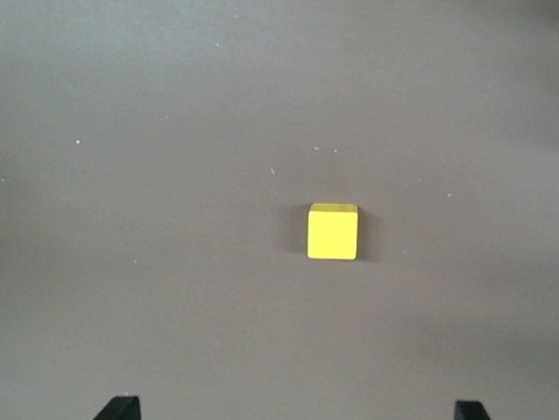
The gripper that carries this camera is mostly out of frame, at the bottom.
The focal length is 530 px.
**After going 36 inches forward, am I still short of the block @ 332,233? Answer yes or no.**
no

